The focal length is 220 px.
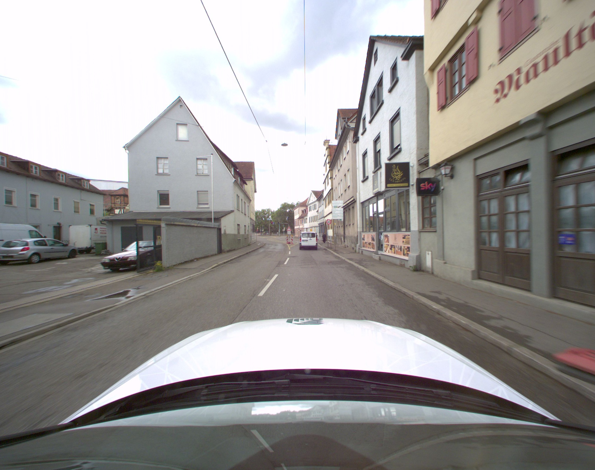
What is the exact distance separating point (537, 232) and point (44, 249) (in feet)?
74.0

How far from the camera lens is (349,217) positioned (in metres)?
20.9

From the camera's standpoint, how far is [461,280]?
604 cm

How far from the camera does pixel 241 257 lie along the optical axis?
56.8ft

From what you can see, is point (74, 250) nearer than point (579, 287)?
No

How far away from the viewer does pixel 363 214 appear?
16409 mm

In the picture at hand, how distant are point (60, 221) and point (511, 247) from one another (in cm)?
3452

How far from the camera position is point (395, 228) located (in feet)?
34.9

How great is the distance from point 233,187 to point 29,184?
57.7 ft

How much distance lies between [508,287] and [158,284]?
971cm

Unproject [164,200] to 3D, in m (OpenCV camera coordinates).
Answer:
(-15.67, -3.70, 25.40)

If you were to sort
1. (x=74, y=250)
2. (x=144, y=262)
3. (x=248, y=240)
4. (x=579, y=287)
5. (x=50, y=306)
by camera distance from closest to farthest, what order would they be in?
(x=579, y=287)
(x=50, y=306)
(x=144, y=262)
(x=74, y=250)
(x=248, y=240)

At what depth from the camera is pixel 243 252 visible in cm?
2011

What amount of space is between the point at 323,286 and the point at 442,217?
428 cm

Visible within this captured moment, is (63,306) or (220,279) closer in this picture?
(63,306)

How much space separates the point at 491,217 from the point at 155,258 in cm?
1255

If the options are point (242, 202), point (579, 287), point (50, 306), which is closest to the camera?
point (579, 287)

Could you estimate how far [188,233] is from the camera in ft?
42.2

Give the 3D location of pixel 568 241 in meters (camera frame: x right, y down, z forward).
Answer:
(4.52, 0.12, 3.78)

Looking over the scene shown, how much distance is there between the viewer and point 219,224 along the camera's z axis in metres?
18.6

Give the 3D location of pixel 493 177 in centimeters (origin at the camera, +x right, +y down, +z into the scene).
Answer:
(448, -131, 521)

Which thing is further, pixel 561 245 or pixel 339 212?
pixel 339 212

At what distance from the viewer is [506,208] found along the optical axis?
4965mm
